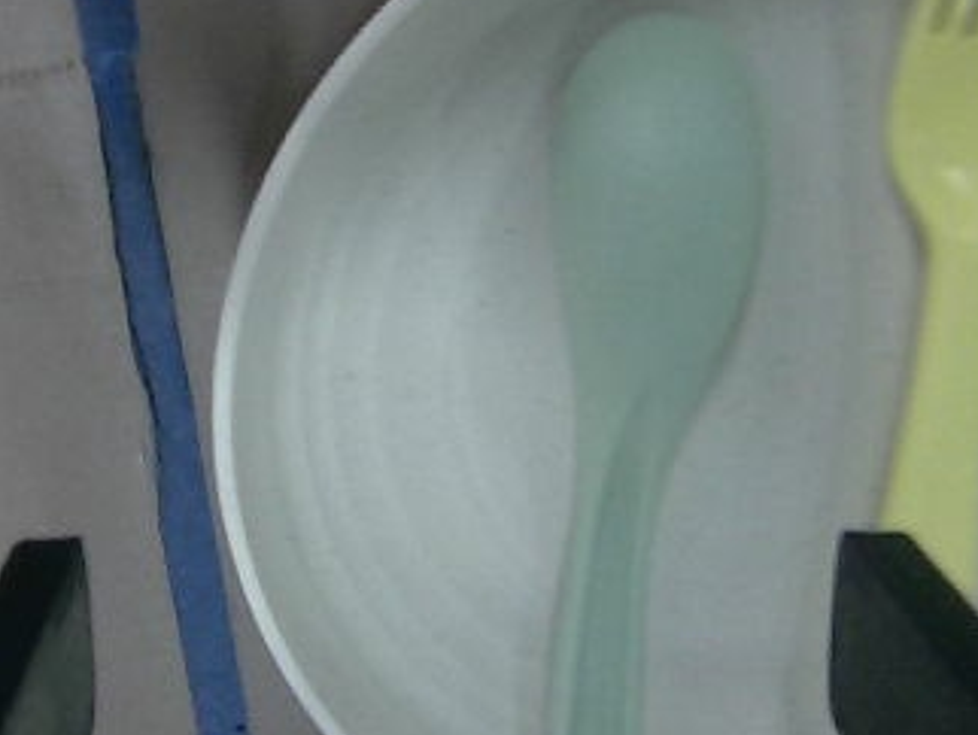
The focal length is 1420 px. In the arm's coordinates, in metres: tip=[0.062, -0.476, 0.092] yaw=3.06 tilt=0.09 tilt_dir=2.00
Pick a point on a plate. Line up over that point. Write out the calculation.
Plate: pixel (396, 432)
Where the gripper would land: (413, 317)
Offset right in the picture ≈ -0.003 m
Offset up in the picture ≈ -0.021 m
Picture right, in the arm's axes = (cos(yaw), sin(yaw)) = (cos(3.06), sin(3.06)) = (-0.997, 0.082)
Picture up, in the arm's axes = (-sin(yaw), cos(yaw)) = (-0.082, -0.997)
Move = offset right × picture right + offset up × picture up = -0.003 × (-0.997, 0.082) + (-0.021) × (-0.082, -0.997) = (0.005, 0.021) m
New position = tip + move = (0.062, -0.476) + (0.005, 0.021) = (0.067, -0.455) m
Length of the move = √(0.005² + 0.021²) = 0.022 m
Lined up to begin with (within 0.02 m)? 0.022 ≥ 0.02, so no
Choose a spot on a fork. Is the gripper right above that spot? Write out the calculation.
Fork: pixel (958, 277)
Where the gripper would land: (413, 317)
Offset right in the picture ≈ 0.091 m
Offset up in the picture ≈ 0.008 m
Picture right, in the arm's axes = (cos(yaw), sin(yaw)) = (cos(3.06), sin(3.06)) = (-0.997, 0.082)
Picture up, in the arm's axes = (-sin(yaw), cos(yaw)) = (-0.082, -0.997)
Move = offset right × picture right + offset up × picture up = 0.091 × (-0.997, 0.082) + 0.008 × (-0.082, -0.997) = (-0.091, -0.001) m
New position = tip + move = (0.062, -0.476) + (-0.091, -0.001) = (-0.029, -0.477) m
Length of the move = √((-0.091)² + (-0.001)²) = 0.091 m
Lined up (within 0.02 m)? 0.091 ≥ 0.02, so no
